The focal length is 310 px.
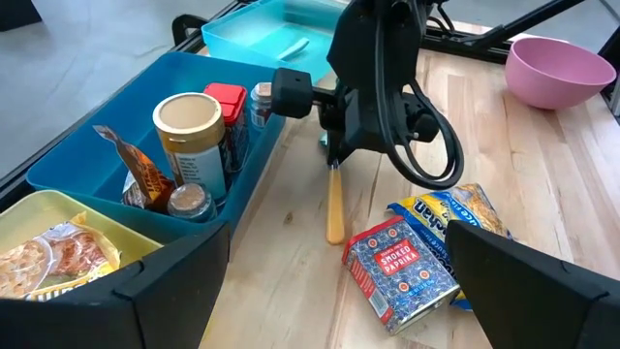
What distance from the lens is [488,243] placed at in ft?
0.28

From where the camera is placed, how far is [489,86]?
0.56 meters

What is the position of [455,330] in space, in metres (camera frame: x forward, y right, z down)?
(0.278, 0.128, 0.136)

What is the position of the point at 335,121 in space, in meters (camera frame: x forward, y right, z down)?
(0.335, 0.024, -0.060)

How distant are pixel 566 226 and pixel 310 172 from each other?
12.10 inches

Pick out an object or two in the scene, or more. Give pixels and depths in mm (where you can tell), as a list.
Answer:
- red-capped jar (225, 100)
- tan-lidded jar (188, 131): 261 mm
- blue plastic bin (81, 159): 328 mm
- pale yellow handle (335, 206): 355 mm
- brown pouch (141, 174): 258 mm

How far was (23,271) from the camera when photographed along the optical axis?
202mm

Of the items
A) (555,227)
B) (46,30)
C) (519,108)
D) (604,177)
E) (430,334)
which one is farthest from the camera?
(46,30)

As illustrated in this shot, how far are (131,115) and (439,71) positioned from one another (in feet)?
1.70

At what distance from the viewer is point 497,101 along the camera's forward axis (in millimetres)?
530

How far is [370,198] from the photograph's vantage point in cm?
37.1

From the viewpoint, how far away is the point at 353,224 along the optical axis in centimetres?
34.5

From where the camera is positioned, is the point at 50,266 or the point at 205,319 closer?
the point at 205,319

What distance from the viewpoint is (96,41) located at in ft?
7.94

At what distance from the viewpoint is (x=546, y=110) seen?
52.2 cm

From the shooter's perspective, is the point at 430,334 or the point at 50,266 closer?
the point at 50,266

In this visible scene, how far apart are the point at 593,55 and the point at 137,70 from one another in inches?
96.66

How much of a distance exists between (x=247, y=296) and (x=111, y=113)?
0.26 meters
